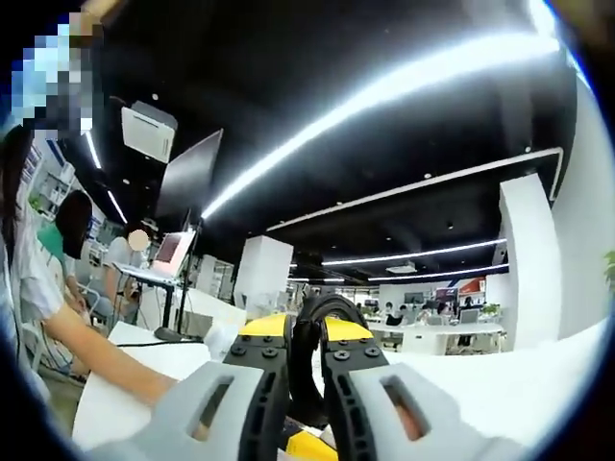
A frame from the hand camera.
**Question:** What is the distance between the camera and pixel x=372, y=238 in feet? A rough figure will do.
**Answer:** 14 ft

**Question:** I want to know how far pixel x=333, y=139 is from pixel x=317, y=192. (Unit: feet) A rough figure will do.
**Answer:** 4 ft

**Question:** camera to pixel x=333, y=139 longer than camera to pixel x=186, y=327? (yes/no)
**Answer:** yes

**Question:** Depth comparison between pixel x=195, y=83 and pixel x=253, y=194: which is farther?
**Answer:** pixel x=253, y=194

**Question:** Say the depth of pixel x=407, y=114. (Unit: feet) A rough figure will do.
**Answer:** 6 ft

